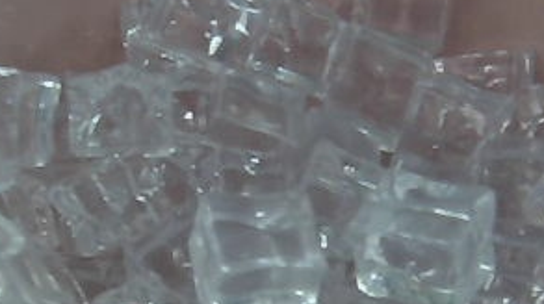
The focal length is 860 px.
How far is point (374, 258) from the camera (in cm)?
18.0
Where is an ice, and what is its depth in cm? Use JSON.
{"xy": [257, 256], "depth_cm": 17.5}
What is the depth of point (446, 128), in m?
0.22
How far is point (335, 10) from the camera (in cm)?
22.9
